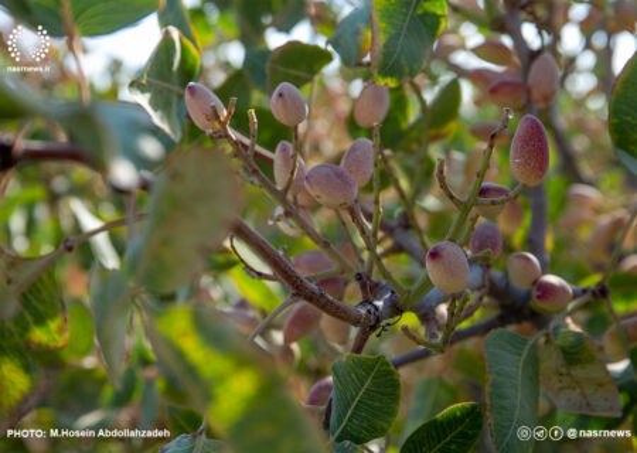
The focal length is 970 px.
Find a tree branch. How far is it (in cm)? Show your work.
Position in the image: (299, 279)
Endpoints: (232, 227), (371, 324)
Apparent size = √((371 - 232)² + (324 - 227)²) = 169 px
Actual size ≈ 5.1 cm
Distance = focal length · actual size / apparent size = 970 · 5.1 / 169 = 29.3 cm
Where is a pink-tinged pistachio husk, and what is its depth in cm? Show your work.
Position in the image: (530, 152)
Endpoints: (528, 184), (531, 115)
Apparent size = √((531 - 528)² + (184 - 115)²) = 69 px
Actual size ≈ 2.3 cm
Distance = focal length · actual size / apparent size = 970 · 2.3 / 69 = 32.3 cm
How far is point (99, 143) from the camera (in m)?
0.227
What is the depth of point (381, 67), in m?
0.361
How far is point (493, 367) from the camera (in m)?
0.342
